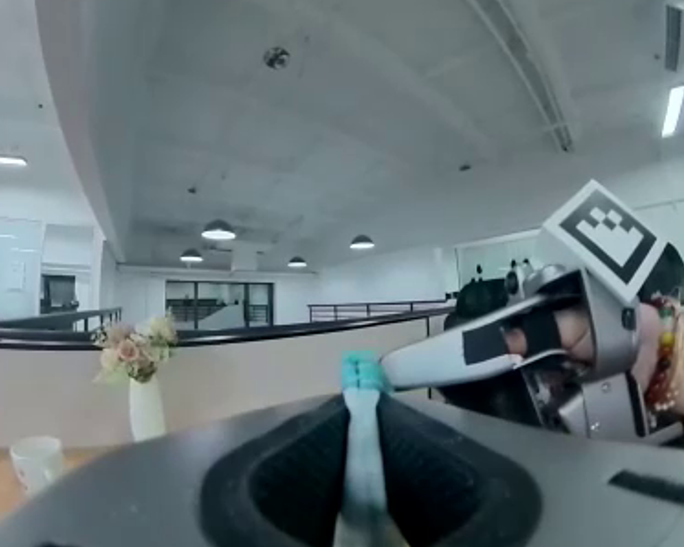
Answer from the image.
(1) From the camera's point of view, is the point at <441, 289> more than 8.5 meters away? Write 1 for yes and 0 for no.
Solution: 0
